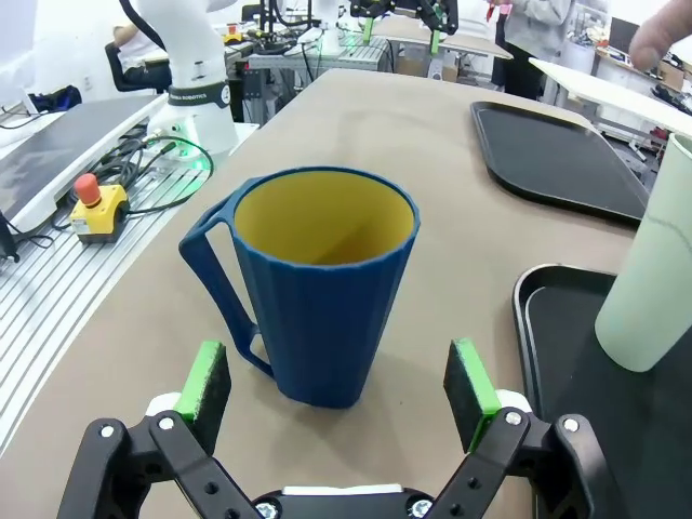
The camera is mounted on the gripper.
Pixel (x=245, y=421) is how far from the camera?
21 cm

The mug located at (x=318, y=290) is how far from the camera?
14 cm

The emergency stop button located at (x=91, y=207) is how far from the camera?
50 cm

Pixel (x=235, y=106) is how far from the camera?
223 cm

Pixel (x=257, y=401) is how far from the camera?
22 cm

